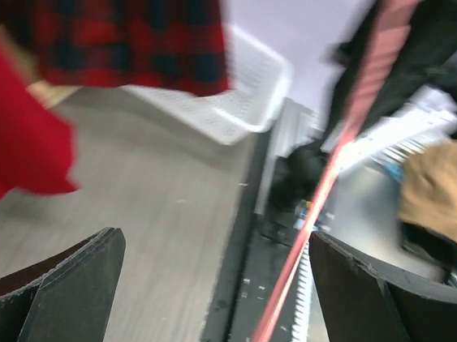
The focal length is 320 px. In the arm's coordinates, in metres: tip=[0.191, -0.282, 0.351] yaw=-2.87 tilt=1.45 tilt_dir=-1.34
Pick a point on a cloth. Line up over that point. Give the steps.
Cloth: pixel (159, 44)
Where the gripper would land: (128, 338)
Error right in the picture ≈ -0.034 m, after correcting for the viewing angle (in raw pixels, the point is right of the landing spot)
Error up in the picture ≈ 0.362 m
Picture right, in the arm's axes = (cos(yaw), sin(yaw)) = (cos(-2.87), sin(-2.87)) = (-0.963, -0.268)
Picture up, in the arm's axes = (-sin(yaw), cos(yaw)) = (0.268, -0.963)
Move = error right * picture right + error up * picture up = -0.034 * (-0.963, -0.268) + 0.362 * (0.268, -0.963) = (0.130, -0.339) m
Goal = tip + move = (0.191, -0.282) + (0.130, -0.339) = (0.321, -0.621) m
Distance to move = sqrt(0.130^2 + (-0.339)^2) = 0.363 m
Lined up before moving (within 0.02 m)? 0.363 >= 0.02, so no
